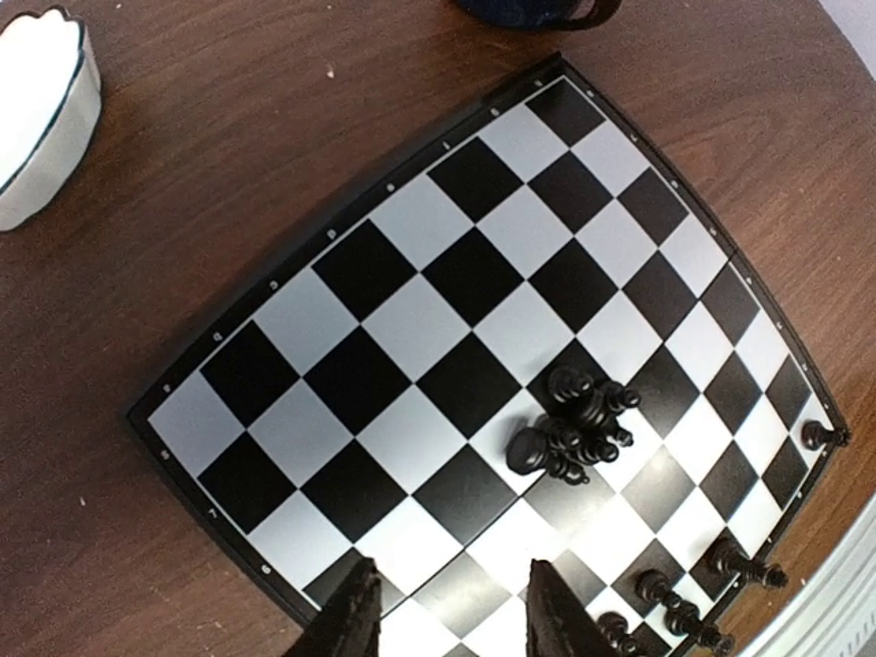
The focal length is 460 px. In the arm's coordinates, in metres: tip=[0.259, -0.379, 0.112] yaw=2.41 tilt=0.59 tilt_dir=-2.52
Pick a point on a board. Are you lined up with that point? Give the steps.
Board: at (336, 423)
Spot straight below the gripper: (425, 505)
Offset right in the picture ≈ -0.036 m
Offset up in the picture ≈ 0.032 m
Picture right, in the arm's axes = (cos(yaw), sin(yaw)) = (cos(2.41), sin(2.41)) = (-0.744, 0.668)
Picture up, in the arm's axes = (-sin(yaw), cos(yaw)) = (-0.668, -0.744)
Move = offset right × picture right + offset up × picture up = -0.036 × (-0.744, 0.668) + 0.032 × (-0.668, -0.744) = (0.005, -0.048) m
Target = tip + move = (0.259, -0.379) + (0.005, -0.048) = (0.264, -0.427) m
Distance to move = √(0.005² + (-0.048)²) = 0.048 m
Lined up (within 0.02 m)? 0.048 ≥ 0.02, so no
